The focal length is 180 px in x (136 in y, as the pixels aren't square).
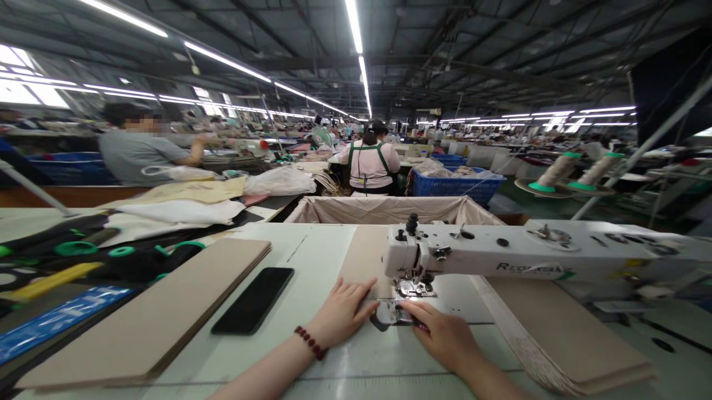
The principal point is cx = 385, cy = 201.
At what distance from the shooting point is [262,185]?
0.881 metres

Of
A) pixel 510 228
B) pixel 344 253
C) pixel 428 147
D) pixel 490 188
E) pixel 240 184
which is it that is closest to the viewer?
pixel 510 228

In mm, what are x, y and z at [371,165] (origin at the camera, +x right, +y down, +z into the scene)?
(-115, -384, 1406)

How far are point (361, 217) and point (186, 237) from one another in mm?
692

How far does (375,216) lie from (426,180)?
63.2cm

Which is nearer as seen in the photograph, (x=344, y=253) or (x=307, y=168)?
(x=344, y=253)

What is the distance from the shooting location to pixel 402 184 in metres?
1.891

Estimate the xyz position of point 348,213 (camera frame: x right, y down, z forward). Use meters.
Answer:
(-0.209, 0.094, 0.999)

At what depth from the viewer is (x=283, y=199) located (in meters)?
0.936

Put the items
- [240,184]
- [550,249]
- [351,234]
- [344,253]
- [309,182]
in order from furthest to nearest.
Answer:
[309,182]
[240,184]
[351,234]
[344,253]
[550,249]

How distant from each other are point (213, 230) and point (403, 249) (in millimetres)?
750

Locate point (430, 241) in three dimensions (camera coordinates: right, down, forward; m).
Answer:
(0.072, 0.085, 0.283)

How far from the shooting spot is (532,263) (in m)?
0.281

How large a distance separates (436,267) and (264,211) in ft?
2.637

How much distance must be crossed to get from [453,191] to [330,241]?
3.901ft

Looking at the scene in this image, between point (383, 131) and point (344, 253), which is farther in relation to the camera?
point (383, 131)

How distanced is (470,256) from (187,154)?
2065mm

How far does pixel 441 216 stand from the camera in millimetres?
1134

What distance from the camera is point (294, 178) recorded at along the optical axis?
98.2 centimetres

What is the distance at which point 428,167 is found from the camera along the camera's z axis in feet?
4.677

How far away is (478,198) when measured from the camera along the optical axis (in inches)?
61.35

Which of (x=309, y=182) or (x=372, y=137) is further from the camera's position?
(x=372, y=137)

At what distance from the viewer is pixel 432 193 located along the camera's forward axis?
4.786 feet
